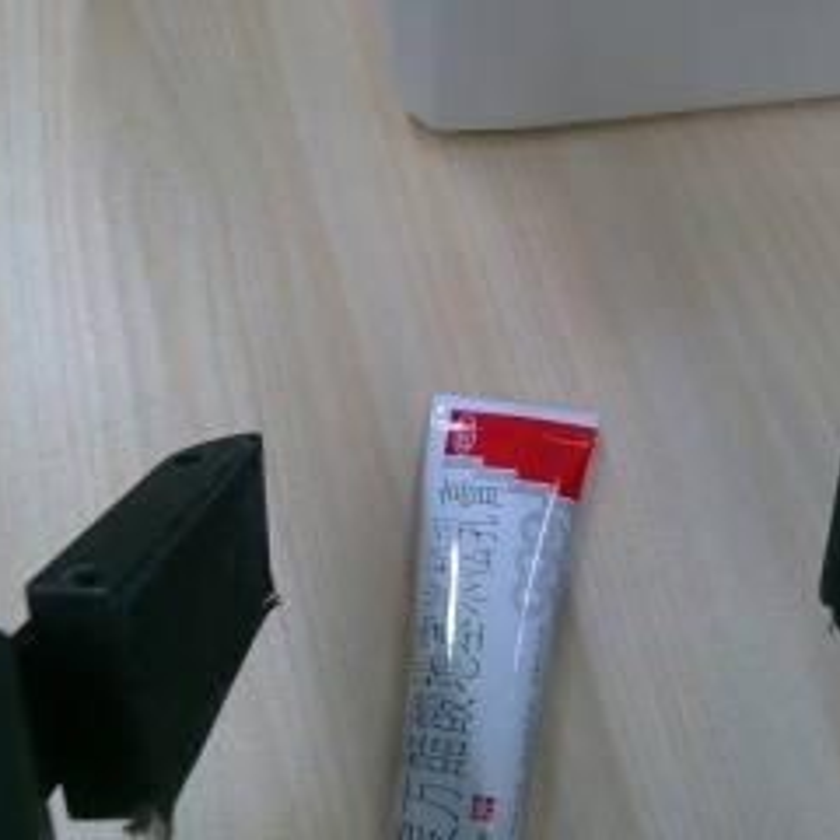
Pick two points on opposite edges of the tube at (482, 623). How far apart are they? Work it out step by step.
Real size ≈ 2.4 cm
Opposite edges: (415, 616), (550, 632)
Apparent size = √((550 - 415)² + (632 - 616)²) = 136 px
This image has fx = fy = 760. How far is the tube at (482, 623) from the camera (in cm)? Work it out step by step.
Distance from the camera = focal length × real size / apparent size = 760 × 2.4 / 136 = 13.4 cm
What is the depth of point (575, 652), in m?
0.15
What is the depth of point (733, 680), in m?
0.15
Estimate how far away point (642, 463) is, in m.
0.16
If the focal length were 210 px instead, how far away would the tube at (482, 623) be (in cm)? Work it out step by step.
Distance from the camera = focal length × real size / apparent size = 210 × 2.4 / 136 = 3.7 cm
